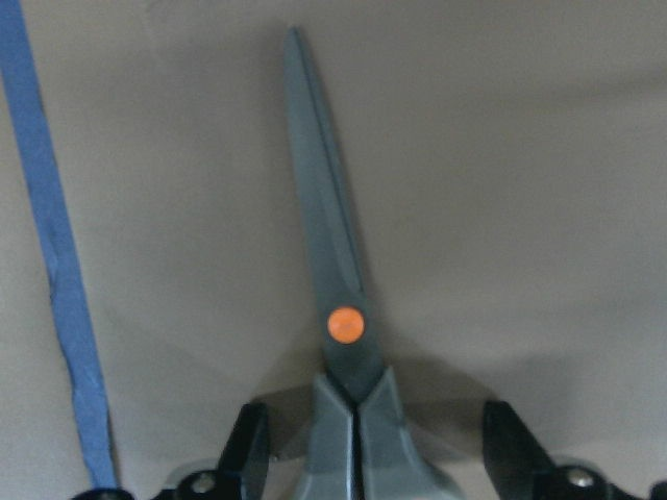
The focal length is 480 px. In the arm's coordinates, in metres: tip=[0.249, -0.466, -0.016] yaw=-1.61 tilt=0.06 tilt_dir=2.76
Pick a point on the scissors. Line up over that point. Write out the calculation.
Scissors: pixel (362, 457)
Where the gripper would land: (373, 424)
Error right in the image ≈ -0.005 m
Error up in the image ≈ 0.002 m
Image right, in the arm's axes = (cos(yaw), sin(yaw)) = (cos(-1.61), sin(-1.61)) = (-0.039, -0.999)
Image up, in the arm's axes = (-sin(yaw), cos(yaw)) = (0.999, -0.039)
Move = error right × image right + error up × image up = -0.005 × (-0.039, -0.999) + 0.002 × (0.999, -0.039) = (0.002, 0.005) m
Goal = tip + move = (0.249, -0.466) + (0.002, 0.005) = (0.251, -0.461) m
Distance to move = √(0.002² + 0.005²) = 0.005 m
Lined up to begin with (within 0.02 m)? 0.005 < 0.02, so yes
